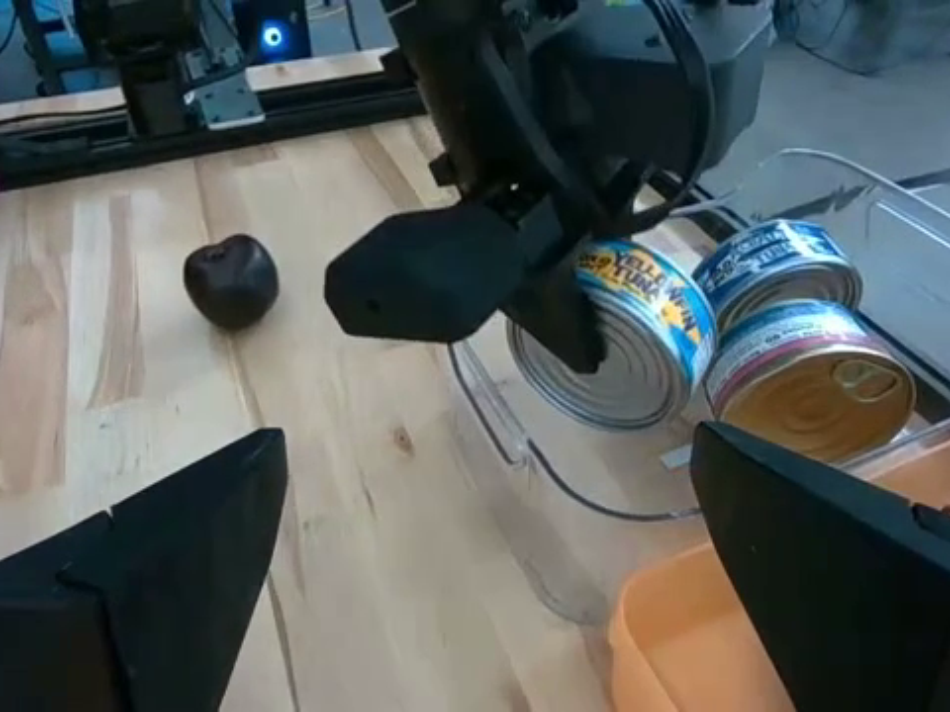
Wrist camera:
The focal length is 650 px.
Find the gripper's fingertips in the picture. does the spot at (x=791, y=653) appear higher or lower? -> lower
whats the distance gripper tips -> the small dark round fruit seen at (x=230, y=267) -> ~0.313 m
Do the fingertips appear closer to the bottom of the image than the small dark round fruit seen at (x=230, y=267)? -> yes
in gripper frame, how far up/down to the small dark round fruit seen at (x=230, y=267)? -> 0.032 m down
